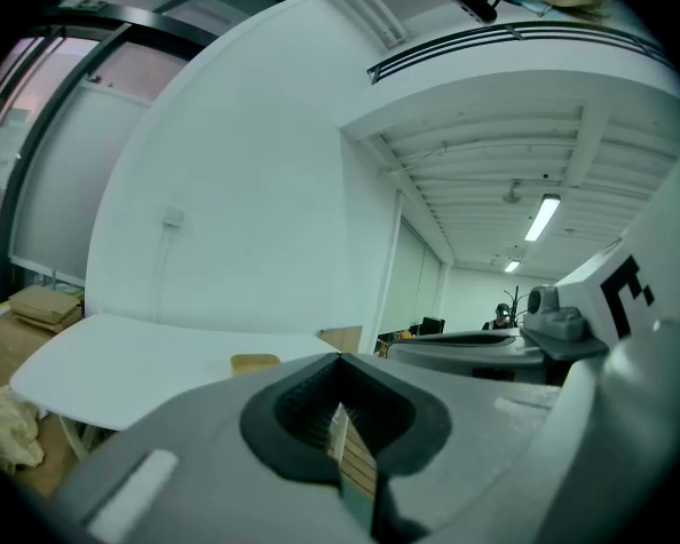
(1) Need to know the nearer one: pixel [461, 288] or pixel [190, 214].
Solution: pixel [190, 214]
(2) closer to camera: pixel [322, 109] or pixel [444, 263]?
Solution: pixel [322, 109]
(3) Report the depth value at pixel [261, 155].
Solution: 80.7 cm
(4) Any idea how far pixel [261, 155] is from pixel [461, 288]?
Solution: 501.3 cm
(5) Depth of pixel [215, 213] from the viewer?
Solution: 70.8 cm
